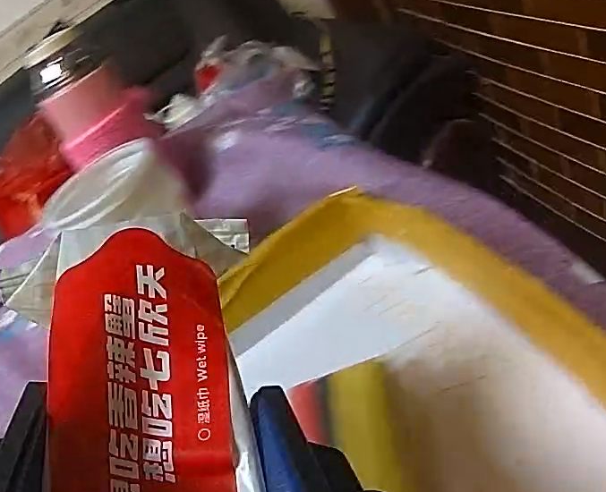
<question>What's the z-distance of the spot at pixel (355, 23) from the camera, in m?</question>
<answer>About 1.240m.</answer>
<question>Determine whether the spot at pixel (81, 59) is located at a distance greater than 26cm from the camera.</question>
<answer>yes</answer>
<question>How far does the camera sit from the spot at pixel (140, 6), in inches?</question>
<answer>Its depth is about 53.5in.</answer>
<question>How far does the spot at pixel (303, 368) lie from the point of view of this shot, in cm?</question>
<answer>Roughly 26.9cm from the viewpoint.</answer>
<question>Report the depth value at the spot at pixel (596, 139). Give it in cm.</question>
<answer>I'd estimate 81.5cm.</answer>
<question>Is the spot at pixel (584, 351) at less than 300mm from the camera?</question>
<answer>yes</answer>
